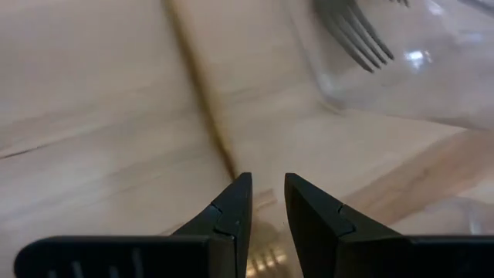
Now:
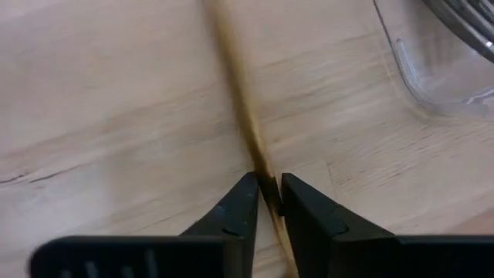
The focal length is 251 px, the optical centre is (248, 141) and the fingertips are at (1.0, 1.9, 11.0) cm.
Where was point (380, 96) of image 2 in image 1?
[300, 92]
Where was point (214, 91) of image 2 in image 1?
[176, 82]
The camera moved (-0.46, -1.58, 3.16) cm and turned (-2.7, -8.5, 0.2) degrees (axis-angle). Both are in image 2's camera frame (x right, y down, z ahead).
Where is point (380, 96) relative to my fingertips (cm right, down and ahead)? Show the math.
Match in image 1: (300, 92)
Lens distortion: small
Without the rotation = (300, 92) rotated by (2.7, 8.5, -0.2) degrees = (341, 77)
Parallax in x = 341 − 380 = -39 px
Pixels from centre = 341 − 248 = 93 px
Depth = (focal length × move right − pixels from centre × move ahead) ÷ parallax = (251 × (-0.46) − 93 × 3.16) ÷ (-39) = (-115.46 − 293.88) ÷ (-39) = -409.34 ÷ (-39) = 10.5 cm
Right of the camera = (x − centre x) × depth ÷ focal length = (380 − 248) × 10.5 ÷ 251 = 5.5 cm
Down from the camera = (y − centre y) × depth ÷ focal length = (96 − 141) × 10.5 ÷ 251 = -1.9 cm
From the fingertips = (right, down, depth) − fingertips = (5.5, -1.9, 10.5) − (1.0, 1.9, 11.0) = (4.5, -3.8, -0.5) cm
Is that point where the fingertips would close? no
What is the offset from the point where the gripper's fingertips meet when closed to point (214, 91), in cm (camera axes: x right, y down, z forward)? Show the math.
Match in image 1: (176, 82)
Lens distortion: small
Without the rotation = (176, 82) rotated by (2.7, 8.5, -0.2) degrees = (214, 72)
Parallax in y = 72 − 91 = -19 px
Pixels from centre = 72 − 141 = -69 px
Depth = (focal length × move down − pixels from centre × move ahead) ÷ parallax = (251 × (-1.58) − (-69) × 3.16) ÷ (-19) = (-396.58 − (-218.04)) ÷ (-19) = -178.54 ÷ (-19) = 9.4 cm
Right of the camera = (x − centre x) × depth ÷ focal length = (214 − 248) × 9.4 ÷ 251 = -1.3 cm
Down from the camera = (y − centre y) × depth ÷ focal length = (91 − 141) × 9.4 ÷ 251 = -1.9 cm
From the fingertips = (right, down, depth) − fingertips = (-1.3, -1.9, 9.4) − (1.0, 1.9, 11.0) = (-2.3, -3.8, -1.6) cm
Is that point where the fingertips would close? no
